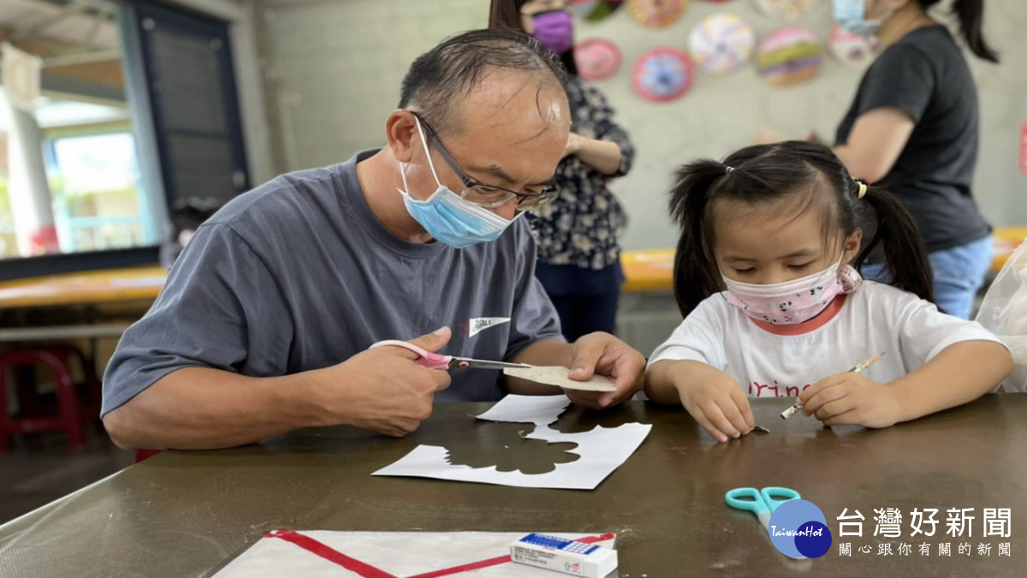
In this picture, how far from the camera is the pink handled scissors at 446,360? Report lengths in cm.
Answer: ~116.6 cm
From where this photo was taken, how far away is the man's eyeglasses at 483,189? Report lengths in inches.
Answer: ~48.0 in
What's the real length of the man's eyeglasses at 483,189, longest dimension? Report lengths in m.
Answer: ~0.165 m
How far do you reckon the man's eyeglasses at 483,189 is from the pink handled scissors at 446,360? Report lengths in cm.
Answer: ~18.5 cm
